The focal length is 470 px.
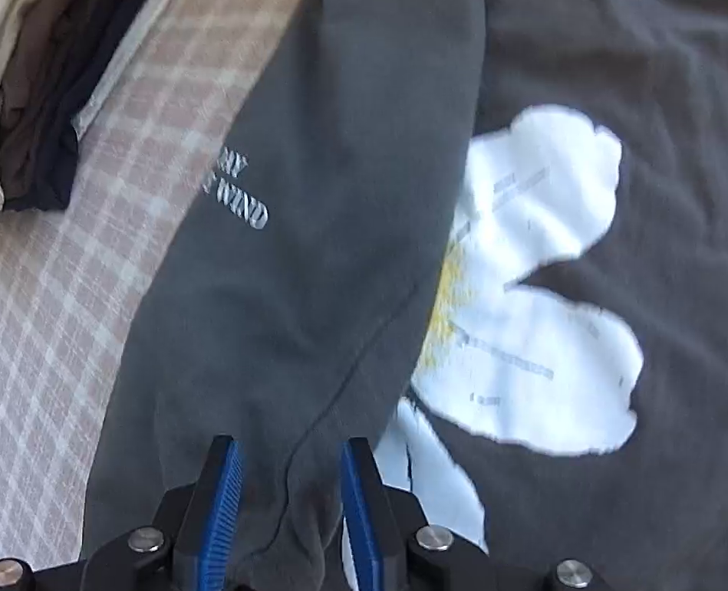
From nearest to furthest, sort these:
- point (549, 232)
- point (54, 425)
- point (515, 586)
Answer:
point (515, 586) < point (549, 232) < point (54, 425)

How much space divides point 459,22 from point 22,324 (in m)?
0.301

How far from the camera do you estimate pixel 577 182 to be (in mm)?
138

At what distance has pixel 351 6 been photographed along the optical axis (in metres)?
0.162

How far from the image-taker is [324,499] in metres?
0.134

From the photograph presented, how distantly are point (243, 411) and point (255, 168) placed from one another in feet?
0.285

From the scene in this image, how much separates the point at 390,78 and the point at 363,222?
0.054 m

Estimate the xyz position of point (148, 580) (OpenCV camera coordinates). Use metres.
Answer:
(-0.035, 0.048, 0.062)

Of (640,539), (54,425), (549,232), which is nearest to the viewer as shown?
(640,539)

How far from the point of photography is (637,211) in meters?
0.129

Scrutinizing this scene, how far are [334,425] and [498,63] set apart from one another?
0.464 feet

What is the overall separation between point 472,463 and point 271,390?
6.7 cm

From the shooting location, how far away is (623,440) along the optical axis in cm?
11.7

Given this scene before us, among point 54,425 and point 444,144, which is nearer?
point 444,144

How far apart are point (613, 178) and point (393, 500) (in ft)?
0.383

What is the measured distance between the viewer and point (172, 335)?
0.523 ft

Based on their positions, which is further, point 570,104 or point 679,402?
point 570,104

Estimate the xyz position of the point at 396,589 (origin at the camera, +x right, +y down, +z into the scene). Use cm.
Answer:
(0.7, 4.8, 6.7)

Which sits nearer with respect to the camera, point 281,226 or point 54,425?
point 281,226

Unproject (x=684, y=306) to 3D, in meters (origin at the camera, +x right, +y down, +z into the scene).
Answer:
(0.097, 0.002, 0.117)

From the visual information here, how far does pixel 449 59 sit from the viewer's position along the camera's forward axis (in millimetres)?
151

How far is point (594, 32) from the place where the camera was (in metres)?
0.144

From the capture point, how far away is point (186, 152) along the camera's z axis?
213 millimetres
